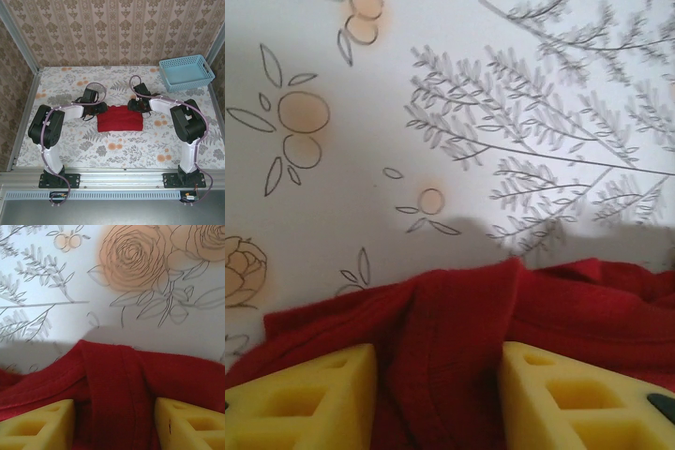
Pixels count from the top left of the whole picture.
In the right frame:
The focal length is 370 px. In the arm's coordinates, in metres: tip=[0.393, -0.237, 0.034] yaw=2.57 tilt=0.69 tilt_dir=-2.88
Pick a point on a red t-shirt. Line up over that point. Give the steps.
Red t-shirt: at (595, 319)
Where the gripper would land: (435, 359)
Offset right in the image ≈ 0.051 m
Offset up in the image ≈ 0.006 m
Image right, in the arm's axes = (cos(yaw), sin(yaw)) = (cos(2.57), sin(2.57)) = (-0.841, 0.541)
Image up, in the arm's axes = (-sin(yaw), cos(yaw)) = (-0.541, -0.841)
Move = offset right × image right + offset up × image up = 0.051 × (-0.841, 0.541) + 0.006 × (-0.541, -0.841) = (-0.046, 0.023) m
Target = tip + move = (0.393, -0.237) + (-0.046, 0.023) = (0.347, -0.214) m
Length of the move = √((-0.046)² + 0.023²) = 0.051 m
Lined up already (within 0.02 m)? 0.051 ≥ 0.02, so no
